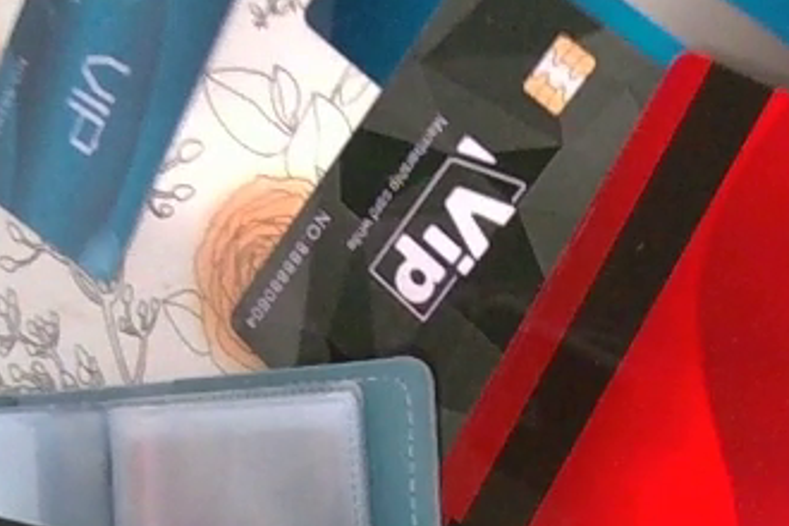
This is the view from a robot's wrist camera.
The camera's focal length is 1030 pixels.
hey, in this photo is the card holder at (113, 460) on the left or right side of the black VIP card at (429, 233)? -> left
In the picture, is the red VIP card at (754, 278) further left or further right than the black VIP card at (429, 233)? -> right
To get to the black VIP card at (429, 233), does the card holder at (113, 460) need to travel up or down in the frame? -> up
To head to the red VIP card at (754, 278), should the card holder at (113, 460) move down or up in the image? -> up
